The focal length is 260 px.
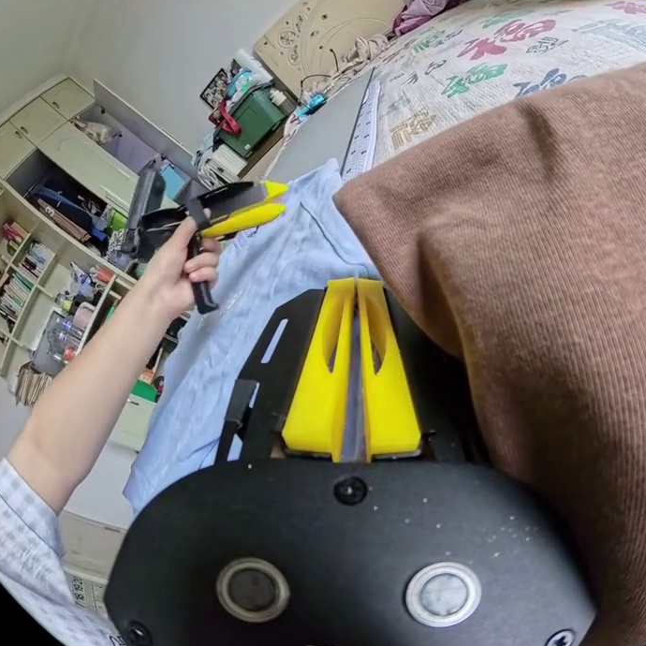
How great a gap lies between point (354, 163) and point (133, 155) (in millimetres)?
4535

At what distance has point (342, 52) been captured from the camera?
1.591 metres

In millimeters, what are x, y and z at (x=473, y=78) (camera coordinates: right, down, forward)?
(332, -551, 362)

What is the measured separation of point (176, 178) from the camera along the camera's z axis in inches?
135.92

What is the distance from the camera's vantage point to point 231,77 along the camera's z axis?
2128mm

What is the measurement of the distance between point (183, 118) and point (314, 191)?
3.743 meters

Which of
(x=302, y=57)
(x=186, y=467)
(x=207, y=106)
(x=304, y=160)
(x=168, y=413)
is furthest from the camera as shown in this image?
(x=207, y=106)

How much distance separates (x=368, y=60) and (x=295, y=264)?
7.360ft

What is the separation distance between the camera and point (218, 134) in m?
2.486

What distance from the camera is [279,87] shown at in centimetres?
220.3

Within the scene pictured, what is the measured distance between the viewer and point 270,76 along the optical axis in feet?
6.821

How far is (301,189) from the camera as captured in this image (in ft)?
2.246

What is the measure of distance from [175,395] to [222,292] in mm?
343

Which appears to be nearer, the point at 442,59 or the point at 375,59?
the point at 442,59

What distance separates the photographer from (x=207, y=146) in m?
2.525

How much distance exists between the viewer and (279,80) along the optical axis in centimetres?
213.8

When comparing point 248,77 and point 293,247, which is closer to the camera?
point 293,247

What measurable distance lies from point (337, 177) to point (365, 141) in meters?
0.162

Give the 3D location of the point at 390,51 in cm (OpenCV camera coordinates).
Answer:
(44.4, -199.1, 122.2)

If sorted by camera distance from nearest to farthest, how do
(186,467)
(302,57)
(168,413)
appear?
(186,467) → (168,413) → (302,57)

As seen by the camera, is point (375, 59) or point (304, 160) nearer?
point (304, 160)

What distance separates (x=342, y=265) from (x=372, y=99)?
885 millimetres

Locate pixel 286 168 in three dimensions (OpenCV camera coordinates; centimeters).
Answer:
(-18.4, -70.7, 108.7)
